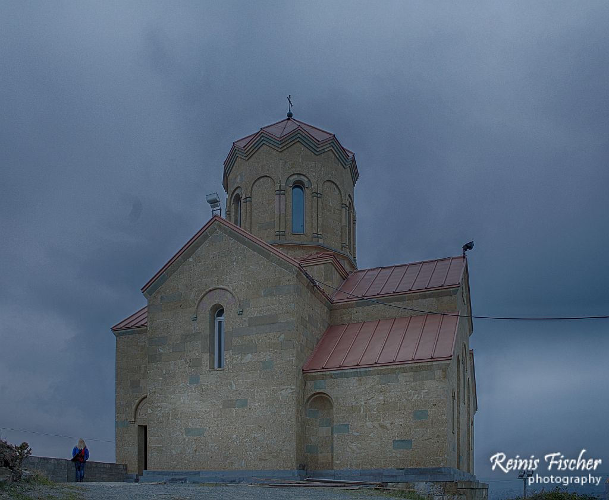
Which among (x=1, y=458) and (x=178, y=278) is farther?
(x=178, y=278)

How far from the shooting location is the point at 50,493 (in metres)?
11.7

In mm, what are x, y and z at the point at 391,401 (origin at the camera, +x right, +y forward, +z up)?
(2237, 18125, -3929)

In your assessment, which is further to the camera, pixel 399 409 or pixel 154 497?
pixel 399 409

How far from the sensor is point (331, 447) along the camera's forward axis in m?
18.6

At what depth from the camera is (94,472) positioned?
2044 cm

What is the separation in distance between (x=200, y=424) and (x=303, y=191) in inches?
369

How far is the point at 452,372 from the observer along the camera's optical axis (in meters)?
18.8

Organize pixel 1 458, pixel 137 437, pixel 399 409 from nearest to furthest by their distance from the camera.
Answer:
pixel 1 458 → pixel 399 409 → pixel 137 437

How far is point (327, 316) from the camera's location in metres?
21.8

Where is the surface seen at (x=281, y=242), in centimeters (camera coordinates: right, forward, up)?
(-80, 2391, 25)

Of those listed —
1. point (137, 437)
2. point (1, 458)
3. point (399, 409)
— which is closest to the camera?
point (1, 458)

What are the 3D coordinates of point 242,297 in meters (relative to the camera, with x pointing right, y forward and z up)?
(-1.77, 19.97, -1.35)

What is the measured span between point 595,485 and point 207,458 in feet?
40.6

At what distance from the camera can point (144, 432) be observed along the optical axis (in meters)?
22.8

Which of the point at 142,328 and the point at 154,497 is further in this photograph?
the point at 142,328

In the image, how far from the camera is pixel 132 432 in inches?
891

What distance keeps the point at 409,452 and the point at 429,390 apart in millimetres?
1618

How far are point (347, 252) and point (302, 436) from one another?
8.21 m

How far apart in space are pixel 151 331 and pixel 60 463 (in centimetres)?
439

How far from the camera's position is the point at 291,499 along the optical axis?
1344 cm

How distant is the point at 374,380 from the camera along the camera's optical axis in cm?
1847

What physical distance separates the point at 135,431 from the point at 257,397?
5.90 meters
